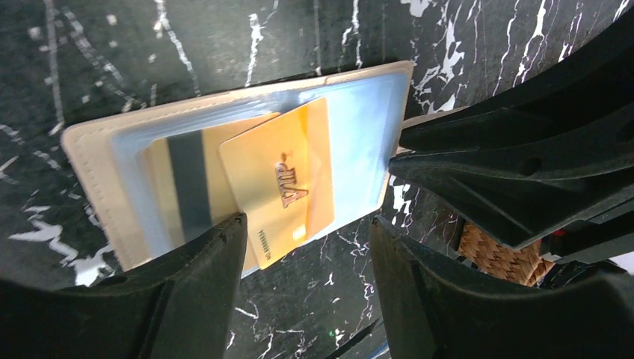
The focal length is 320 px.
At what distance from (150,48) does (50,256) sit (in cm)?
8.7

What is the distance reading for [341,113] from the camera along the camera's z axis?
0.534 feet

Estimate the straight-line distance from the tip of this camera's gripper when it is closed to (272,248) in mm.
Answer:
40

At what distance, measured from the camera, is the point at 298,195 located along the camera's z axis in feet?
0.562

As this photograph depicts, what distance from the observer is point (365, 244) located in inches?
10.03

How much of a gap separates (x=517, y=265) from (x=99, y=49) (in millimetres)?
373

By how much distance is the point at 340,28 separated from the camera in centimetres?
14.1

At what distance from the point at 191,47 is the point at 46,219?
8.0cm

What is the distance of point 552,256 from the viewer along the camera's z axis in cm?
15.7

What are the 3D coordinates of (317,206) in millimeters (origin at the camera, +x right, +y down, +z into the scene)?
(4, 14, 185)

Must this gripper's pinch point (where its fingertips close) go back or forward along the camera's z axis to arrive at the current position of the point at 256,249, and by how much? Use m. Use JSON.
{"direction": "forward", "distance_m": 0.023}

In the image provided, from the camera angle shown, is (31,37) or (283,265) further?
(283,265)

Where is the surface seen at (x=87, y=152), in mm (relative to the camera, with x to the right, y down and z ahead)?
(-76, -10, 108)

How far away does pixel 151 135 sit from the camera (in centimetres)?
11.8

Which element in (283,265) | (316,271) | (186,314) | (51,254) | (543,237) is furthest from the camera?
(316,271)

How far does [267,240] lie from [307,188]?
0.035 meters

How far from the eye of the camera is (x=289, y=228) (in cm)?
17.9

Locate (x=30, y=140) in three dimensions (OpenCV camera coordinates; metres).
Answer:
(-0.087, -0.013, 0.099)

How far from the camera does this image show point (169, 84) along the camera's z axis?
0.114 metres

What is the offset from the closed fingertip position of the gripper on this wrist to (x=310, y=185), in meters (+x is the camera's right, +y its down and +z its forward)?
(0.002, -0.016, 0.024)

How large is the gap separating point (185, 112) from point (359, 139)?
94 millimetres

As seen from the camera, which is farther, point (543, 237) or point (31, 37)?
point (543, 237)

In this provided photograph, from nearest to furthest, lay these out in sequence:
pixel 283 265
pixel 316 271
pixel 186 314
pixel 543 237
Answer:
pixel 186 314
pixel 543 237
pixel 283 265
pixel 316 271

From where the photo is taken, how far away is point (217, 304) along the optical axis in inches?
4.21

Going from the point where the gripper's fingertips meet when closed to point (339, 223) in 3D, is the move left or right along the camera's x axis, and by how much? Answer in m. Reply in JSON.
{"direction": "right", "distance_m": 0.020}

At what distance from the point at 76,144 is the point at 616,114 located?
0.178m

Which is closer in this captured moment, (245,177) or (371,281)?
(245,177)
